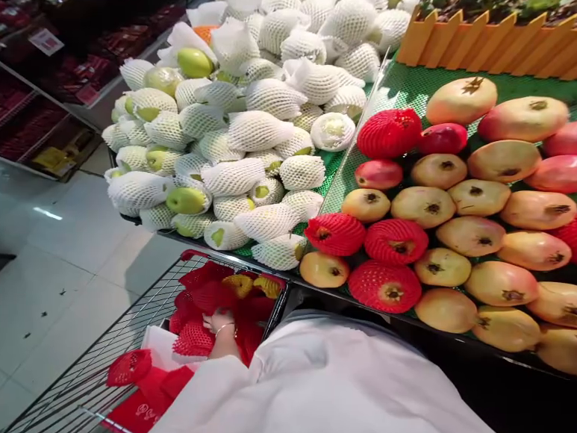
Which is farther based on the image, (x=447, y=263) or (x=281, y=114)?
(x=281, y=114)

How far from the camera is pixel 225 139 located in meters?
0.438

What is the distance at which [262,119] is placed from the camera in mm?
427

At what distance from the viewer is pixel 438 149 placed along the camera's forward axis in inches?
16.60

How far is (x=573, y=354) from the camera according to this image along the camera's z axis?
1.079 feet

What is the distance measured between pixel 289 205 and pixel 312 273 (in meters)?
0.172

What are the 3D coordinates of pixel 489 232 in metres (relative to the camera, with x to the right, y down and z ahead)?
(0.294, 0.032, 0.351)

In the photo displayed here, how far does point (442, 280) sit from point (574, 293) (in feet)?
0.585

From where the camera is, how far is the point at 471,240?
360 mm

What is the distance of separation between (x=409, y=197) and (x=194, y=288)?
29.25 inches

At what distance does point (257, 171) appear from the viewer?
0.451 meters

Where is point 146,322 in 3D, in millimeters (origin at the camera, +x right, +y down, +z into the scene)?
(-476, 469, 771)

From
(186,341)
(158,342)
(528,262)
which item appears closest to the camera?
(528,262)

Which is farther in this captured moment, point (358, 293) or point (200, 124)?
point (200, 124)

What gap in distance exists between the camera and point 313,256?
1.367 ft

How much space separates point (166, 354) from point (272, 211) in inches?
30.35

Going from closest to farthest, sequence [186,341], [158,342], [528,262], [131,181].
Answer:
[528,262] < [131,181] < [186,341] < [158,342]

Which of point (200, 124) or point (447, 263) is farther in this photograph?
point (200, 124)

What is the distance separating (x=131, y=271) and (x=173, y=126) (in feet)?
5.654

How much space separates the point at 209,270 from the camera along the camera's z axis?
0.842m

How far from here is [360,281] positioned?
37.9 cm

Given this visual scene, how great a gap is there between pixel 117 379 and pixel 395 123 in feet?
3.627

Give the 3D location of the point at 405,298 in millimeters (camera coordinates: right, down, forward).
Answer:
(174, 162, 353)
